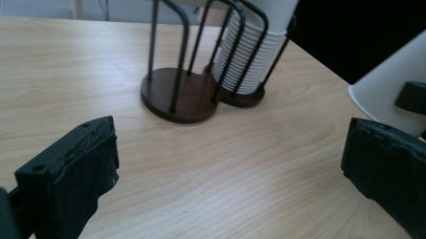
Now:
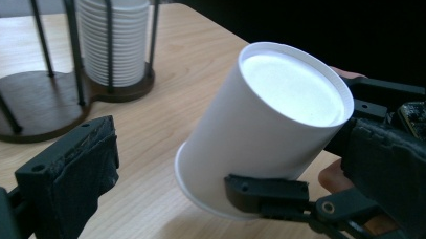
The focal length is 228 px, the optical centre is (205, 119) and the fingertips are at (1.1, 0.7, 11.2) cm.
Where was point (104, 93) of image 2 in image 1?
[228, 97]
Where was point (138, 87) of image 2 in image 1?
[252, 97]
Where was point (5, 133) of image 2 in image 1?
[164, 111]
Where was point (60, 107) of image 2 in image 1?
[197, 100]
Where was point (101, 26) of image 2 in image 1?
[251, 44]
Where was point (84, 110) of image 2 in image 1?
[213, 107]
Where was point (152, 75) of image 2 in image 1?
[263, 90]
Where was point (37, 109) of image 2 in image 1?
[180, 98]
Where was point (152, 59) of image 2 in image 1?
[268, 76]
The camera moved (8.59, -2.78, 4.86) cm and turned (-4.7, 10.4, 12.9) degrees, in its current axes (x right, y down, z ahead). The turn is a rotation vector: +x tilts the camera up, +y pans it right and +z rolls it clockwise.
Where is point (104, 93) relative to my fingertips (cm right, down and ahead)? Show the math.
In image 1: (228, 97)
Lens distortion: small
With the camera's turn undone = (228, 97) rotated by (4.7, -10.4, -12.9) degrees = (179, 78)
Parallax in x = 179 − 104 = 75 px
Pixels from centre = 179 − 205 = -26 px
Depth = (focal length × move right − pixels from centre × move ahead) / parallax = (228 × 8.59 − (-26) × 4.86) / 75 = (1958.52 − (-126.36)) / 75 = 2084.88 / 75 = 27.8 cm
Right of the camera = (x − centre x) × depth / focal length = (104 − 205) × 27.8 / 228 = -12.3 cm
Down from the camera = (y − centre y) × depth / focal length = (93 − 119) × 27.8 / 228 = -3.2 cm
From the fingertips = (right, down, depth) − fingertips = (-12.3, -3.2, 27.8) − (1.1, 0.7, 11.2) = (-13.4, -3.9, 16.6) cm
Between the fingers? no
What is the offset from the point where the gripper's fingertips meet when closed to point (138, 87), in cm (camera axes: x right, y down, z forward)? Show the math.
In image 1: (252, 97)
Lens distortion: small
With the camera's turn undone = (252, 97) rotated by (4.7, -10.4, -12.9) degrees = (202, 73)
Parallax in x = 202 − 138 = 64 px
Pixels from centre = 202 − 205 = -3 px
Depth = (focal length × move right − pixels from centre × move ahead) / parallax = (228 × 8.59 − (-3) × 4.86) / 64 = (1958.52 − (-14.58)) / 64 = 1973.1 / 64 = 30.8 cm
Right of the camera = (x − centre x) × depth / focal length = (138 − 205) × 30.8 / 228 = -9.1 cm
Down from the camera = (y − centre y) × depth / focal length = (87 − 119) × 30.8 / 228 = -4.3 cm
From the fingertips = (right, down, depth) − fingertips = (-9.1, -4.3, 30.8) − (1.1, 0.7, 11.2) = (-10.2, -5.0, 19.6) cm
Between the fingers? no
